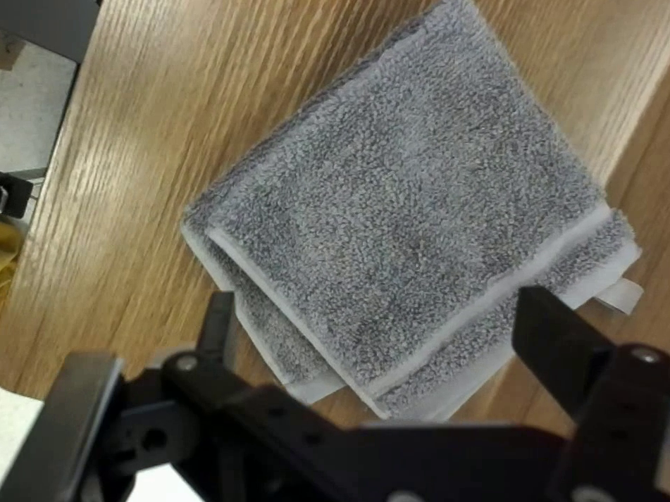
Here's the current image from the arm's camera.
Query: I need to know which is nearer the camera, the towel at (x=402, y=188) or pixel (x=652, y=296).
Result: the towel at (x=402, y=188)
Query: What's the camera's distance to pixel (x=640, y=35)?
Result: roughly 285 millimetres
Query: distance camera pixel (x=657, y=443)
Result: roughly 87 millimetres
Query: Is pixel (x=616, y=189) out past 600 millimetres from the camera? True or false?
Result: false
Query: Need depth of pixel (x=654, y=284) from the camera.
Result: roughly 318 millimetres
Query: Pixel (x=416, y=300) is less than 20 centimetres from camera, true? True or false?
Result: false
